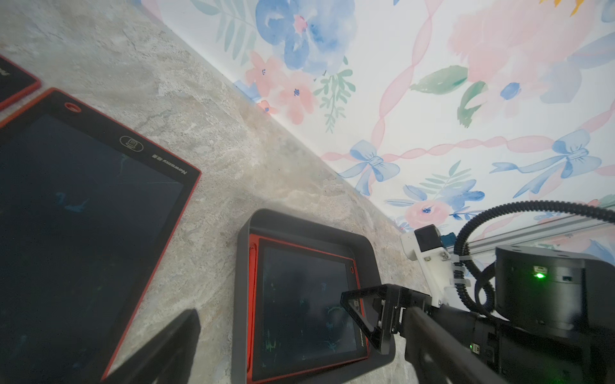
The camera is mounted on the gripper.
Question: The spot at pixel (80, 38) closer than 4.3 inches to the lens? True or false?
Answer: false

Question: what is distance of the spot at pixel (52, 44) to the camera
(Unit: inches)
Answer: 8.5

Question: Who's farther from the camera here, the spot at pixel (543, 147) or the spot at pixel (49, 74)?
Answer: spot at pixel (543, 147)

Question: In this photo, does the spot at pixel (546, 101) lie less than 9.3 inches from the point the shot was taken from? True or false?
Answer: false

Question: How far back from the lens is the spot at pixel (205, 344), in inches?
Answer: 8.1

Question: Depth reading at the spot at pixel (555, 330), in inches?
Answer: 6.2

